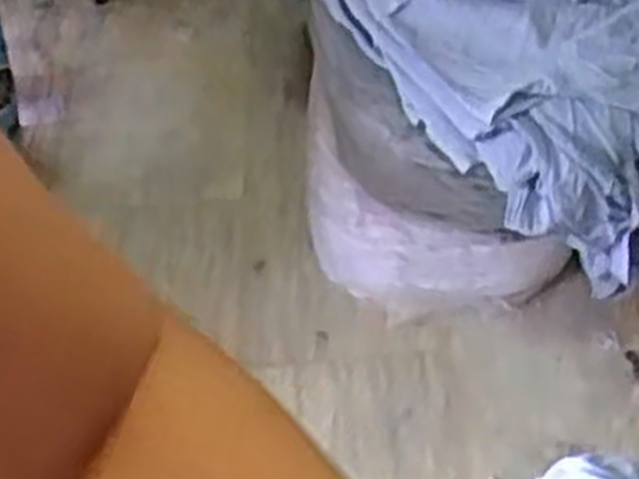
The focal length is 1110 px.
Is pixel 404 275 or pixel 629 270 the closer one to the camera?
pixel 629 270

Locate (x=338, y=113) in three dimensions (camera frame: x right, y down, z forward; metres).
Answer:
(0.027, -0.165, 1.455)

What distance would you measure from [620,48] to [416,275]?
429mm

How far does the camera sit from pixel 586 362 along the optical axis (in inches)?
60.97

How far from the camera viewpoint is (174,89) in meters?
1.916

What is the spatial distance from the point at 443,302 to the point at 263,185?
418mm

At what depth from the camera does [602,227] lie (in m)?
1.341

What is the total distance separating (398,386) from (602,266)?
305 mm

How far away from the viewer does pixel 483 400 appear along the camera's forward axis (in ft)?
4.724

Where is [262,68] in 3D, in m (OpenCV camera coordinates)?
(-0.091, -0.277, 1.809)

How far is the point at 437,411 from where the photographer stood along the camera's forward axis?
139.7 centimetres

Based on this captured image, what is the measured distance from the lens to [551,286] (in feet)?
5.251

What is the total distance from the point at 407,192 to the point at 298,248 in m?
0.369

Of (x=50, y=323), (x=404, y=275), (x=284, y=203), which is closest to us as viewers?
(x=50, y=323)

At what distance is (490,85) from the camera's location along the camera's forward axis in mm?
1304

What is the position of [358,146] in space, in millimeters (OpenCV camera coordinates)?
(52, -121, 1448)

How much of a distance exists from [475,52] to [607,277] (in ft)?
1.150

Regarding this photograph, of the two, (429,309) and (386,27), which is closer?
(386,27)

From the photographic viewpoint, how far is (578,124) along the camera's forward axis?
1294 millimetres

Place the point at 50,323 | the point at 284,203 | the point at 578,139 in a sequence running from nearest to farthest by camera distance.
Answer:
1. the point at 50,323
2. the point at 578,139
3. the point at 284,203

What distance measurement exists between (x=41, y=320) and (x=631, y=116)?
1084mm

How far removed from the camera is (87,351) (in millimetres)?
329

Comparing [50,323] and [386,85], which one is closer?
[50,323]
